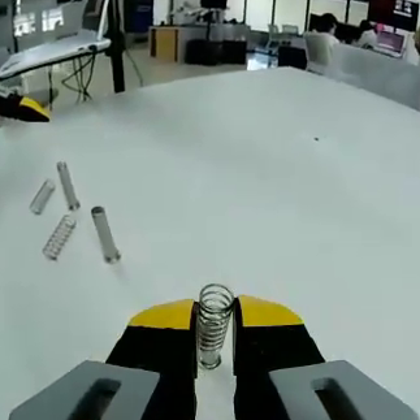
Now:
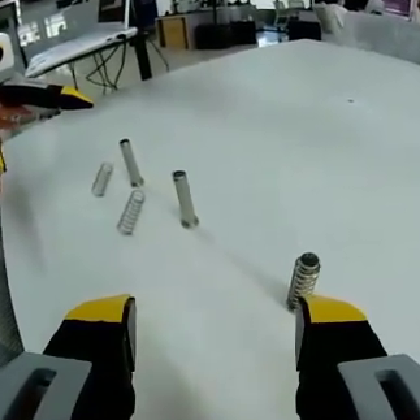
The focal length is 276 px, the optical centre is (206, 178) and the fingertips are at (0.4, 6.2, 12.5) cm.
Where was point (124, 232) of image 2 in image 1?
[49, 256]
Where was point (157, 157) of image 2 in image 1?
[100, 181]
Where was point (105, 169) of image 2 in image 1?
[48, 186]
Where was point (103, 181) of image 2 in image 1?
[43, 198]
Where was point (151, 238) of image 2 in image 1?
[72, 267]
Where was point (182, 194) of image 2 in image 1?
[102, 230]
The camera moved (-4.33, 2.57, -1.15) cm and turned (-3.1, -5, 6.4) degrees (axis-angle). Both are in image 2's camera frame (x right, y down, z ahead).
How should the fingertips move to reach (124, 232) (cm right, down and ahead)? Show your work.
Same point in image 1: (49, 256)
Lens distortion: too large to triangulate
Depth ≈ 25.8 cm
Right of the camera ≈ -8.0 cm
Down from the camera ≈ 5.2 cm
Offset = (right, down, depth) - fingertips = (-8.0, 5.2, 25.8) - (0.4, 6.2, 12.5) = (-8.4, -1.0, 13.3) cm
Would the fingertips close on that exact spot? no
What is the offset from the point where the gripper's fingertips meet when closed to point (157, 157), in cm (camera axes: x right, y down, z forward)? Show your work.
Same point in image 1: (100, 181)
Lens distortion: too large to triangulate
Depth ≈ 36.9 cm
Right of the camera = (x - centre x) * depth / focal length = (157 - 206) * 36.9 / 276 = -6.6 cm
Down from the camera = (y - centre y) * depth / focal length = (157 - 178) * 36.9 / 276 = -2.8 cm
Offset = (right, down, depth) - fingertips = (-6.6, -2.8, 36.9) - (0.4, 6.2, 12.5) = (-7.0, -9.0, 24.4) cm
Would the fingertips close on that exact spot? no
